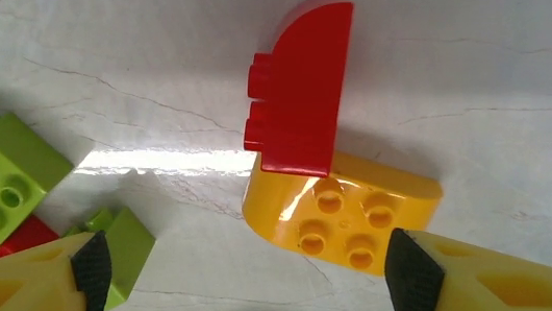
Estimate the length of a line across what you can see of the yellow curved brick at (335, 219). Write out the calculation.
Actual size: about 3.5 cm
Opposite edges: (324, 260), (354, 157)
Size in pixels = sqrt((354 - 324)^2 + (260 - 157)^2) = 107 px
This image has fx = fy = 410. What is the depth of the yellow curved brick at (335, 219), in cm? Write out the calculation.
Distance from the camera = focal length * actual size / size in pixels = 410 * 3.5 / 107 = 13.4 cm
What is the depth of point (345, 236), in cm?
13.2
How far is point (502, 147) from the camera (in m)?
0.14
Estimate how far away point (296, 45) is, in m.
0.10
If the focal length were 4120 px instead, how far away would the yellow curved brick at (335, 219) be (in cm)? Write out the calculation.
Distance from the camera = focal length * actual size / size in pixels = 4120 * 3.5 / 107 = 134.8 cm
